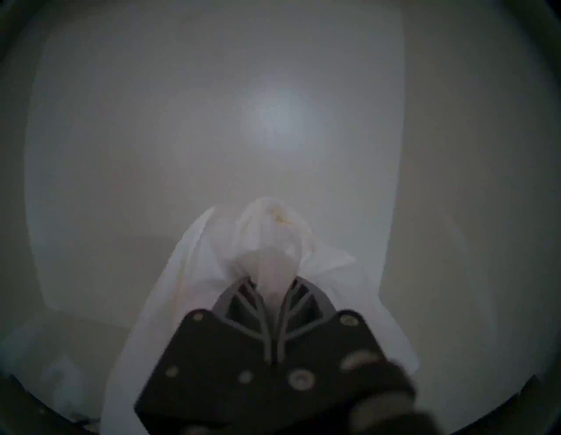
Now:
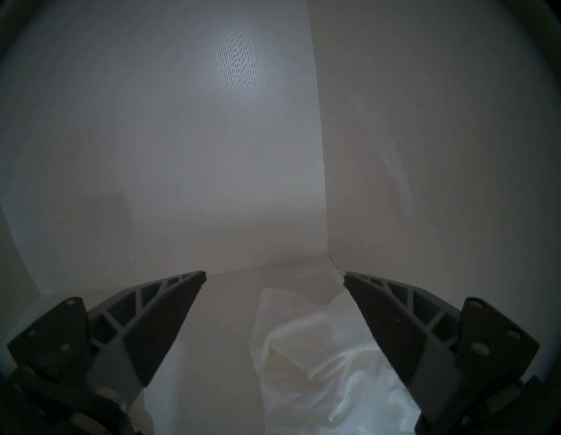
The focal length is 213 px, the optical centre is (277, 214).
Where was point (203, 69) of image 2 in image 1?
[300, 148]
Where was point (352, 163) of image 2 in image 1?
[434, 278]
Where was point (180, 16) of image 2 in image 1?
[290, 85]
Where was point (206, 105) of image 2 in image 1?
[294, 182]
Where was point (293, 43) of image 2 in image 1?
[389, 143]
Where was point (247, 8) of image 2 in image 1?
[356, 97]
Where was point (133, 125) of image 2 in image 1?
[214, 181]
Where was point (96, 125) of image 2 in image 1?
[172, 168]
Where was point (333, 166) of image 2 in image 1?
[404, 268]
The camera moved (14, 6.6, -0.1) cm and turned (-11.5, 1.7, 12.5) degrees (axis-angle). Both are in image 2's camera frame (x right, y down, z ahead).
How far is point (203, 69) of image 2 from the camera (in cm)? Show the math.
Same point in image 1: (300, 148)
Lens distortion: too large to triangulate
Depth by eye ≈ 38.5 cm
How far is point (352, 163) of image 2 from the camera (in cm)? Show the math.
Same point in image 1: (434, 278)
Lens distortion: too large to triangulate
Depth by eye ≈ 34.2 cm
